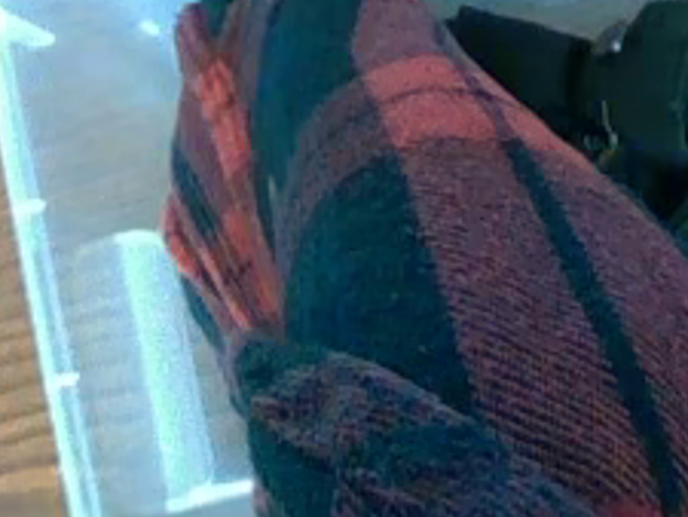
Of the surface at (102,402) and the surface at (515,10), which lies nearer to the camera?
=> Looks like the surface at (102,402).
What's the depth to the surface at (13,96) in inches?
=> Roughly 12.4 inches.
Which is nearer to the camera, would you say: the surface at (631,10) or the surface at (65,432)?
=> Pretty sure it's the surface at (65,432).
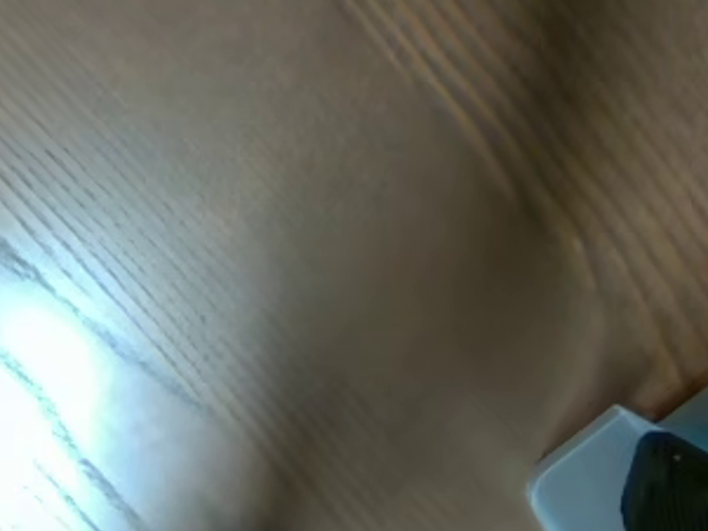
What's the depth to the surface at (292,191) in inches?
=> Roughly 14.5 inches.
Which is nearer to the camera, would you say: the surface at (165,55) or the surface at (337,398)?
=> Pretty sure it's the surface at (165,55).
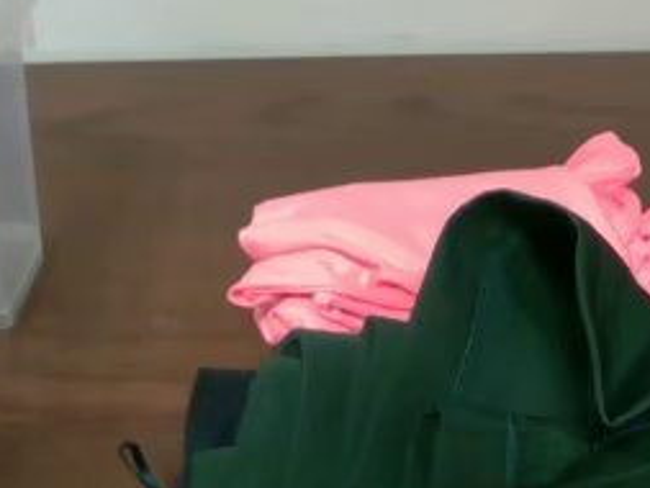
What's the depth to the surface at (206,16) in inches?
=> Roughly 22.8 inches.
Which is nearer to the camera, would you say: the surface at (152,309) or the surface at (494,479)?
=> Pretty sure it's the surface at (494,479).
